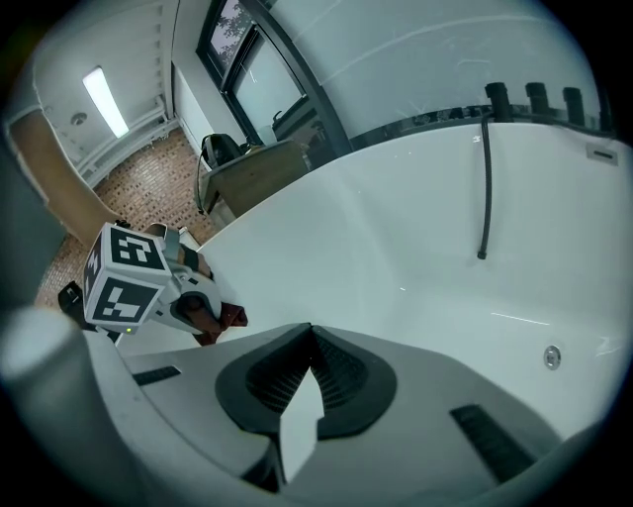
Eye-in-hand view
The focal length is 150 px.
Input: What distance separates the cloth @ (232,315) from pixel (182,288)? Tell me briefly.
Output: Straight-line distance, the cloth @ (232,315) to pixel (182,288): 10.0 centimeters.
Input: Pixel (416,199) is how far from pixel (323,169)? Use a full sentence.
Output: Taking depth into account, pixel (323,169) and pixel (416,199) are 25.1 centimeters apart.
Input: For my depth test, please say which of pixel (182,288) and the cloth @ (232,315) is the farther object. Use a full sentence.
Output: Seen from the camera, of pixel (182,288) and the cloth @ (232,315) the further one is the cloth @ (232,315).
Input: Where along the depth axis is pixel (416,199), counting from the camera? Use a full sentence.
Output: Relative to the camera, pixel (416,199) sits at a depth of 30.3 centimeters.
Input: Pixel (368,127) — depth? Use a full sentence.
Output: The depth of pixel (368,127) is 65.8 centimeters.
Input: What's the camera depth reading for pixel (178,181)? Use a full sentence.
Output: In camera coordinates, pixel (178,181) has a depth of 187.7 centimeters.
